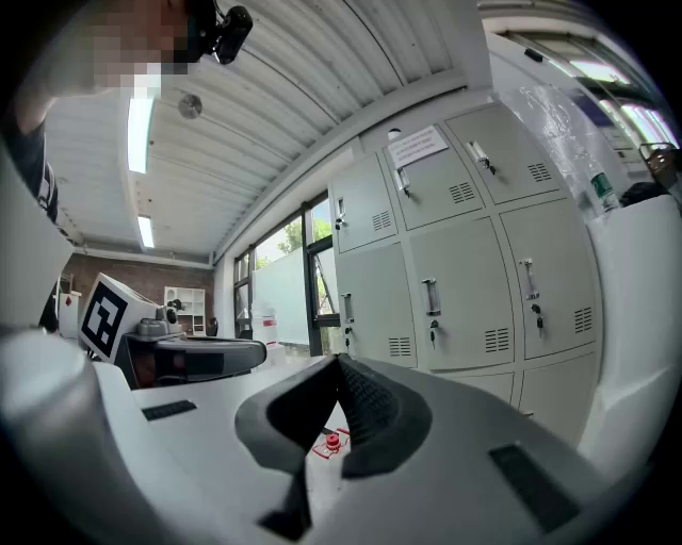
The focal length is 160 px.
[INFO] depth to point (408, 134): 1.7ft
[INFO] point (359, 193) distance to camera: 2.1ft
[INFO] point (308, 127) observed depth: 4.2ft
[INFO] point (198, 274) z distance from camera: 11.1ft
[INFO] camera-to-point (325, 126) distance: 4.2ft
